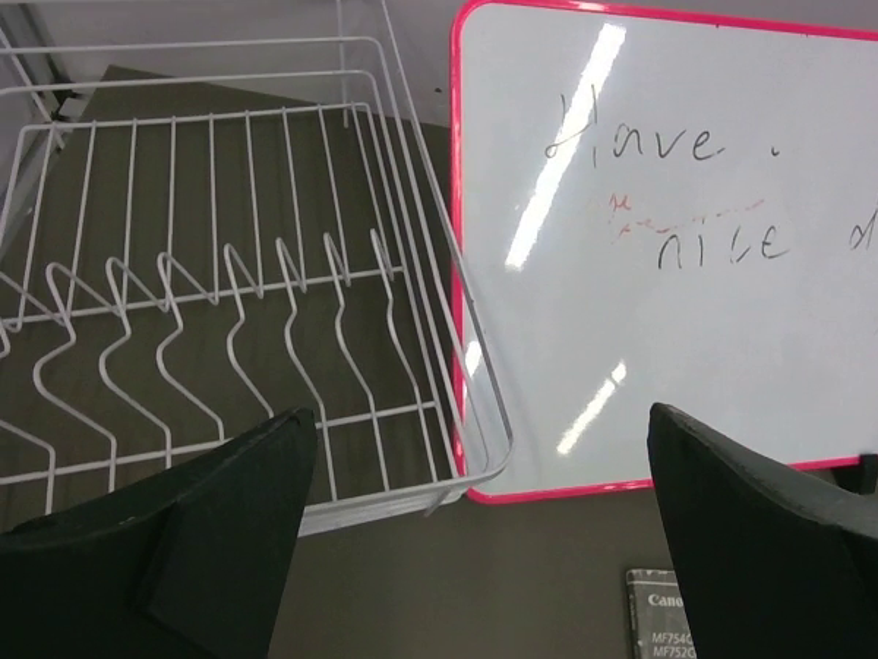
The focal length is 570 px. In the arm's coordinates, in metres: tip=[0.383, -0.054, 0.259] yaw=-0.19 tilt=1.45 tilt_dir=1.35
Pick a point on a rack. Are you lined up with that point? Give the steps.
Rack: pixel (215, 268)
Going straight down, the gripper lands at: (398, 584)
Offset right in the picture ≈ -0.150 m
Offset up in the picture ≈ 0.203 m
Picture right, in the arm's axes = (cos(yaw), sin(yaw)) = (cos(-0.19), sin(-0.19)) = (0.982, -0.189)
Picture up, in the arm's axes = (-sin(yaw), cos(yaw)) = (0.189, 0.982)
Move = offset right × picture right + offset up × picture up = -0.150 × (0.982, -0.189) + 0.203 × (0.189, 0.982) = (-0.109, 0.228) m
New position = tip + move = (0.383, -0.054) + (-0.109, 0.228) = (0.274, 0.174) m
Distance to move = √((-0.109)² + 0.228²) = 0.253 m
Lined up (within 0.02 m)? 0.253 ≥ 0.02, so no
